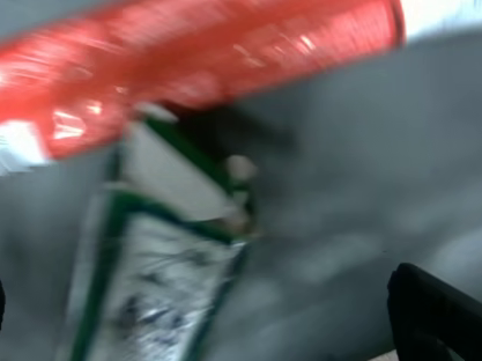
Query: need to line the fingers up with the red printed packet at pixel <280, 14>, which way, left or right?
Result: Right, judging by the image.
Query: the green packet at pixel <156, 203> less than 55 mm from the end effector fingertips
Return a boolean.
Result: true
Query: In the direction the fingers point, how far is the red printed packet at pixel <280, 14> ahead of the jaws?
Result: 0.4 in in the pointing direction.
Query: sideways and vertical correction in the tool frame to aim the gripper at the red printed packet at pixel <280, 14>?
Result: Shift 0.7 in to the right and 2.5 in up.
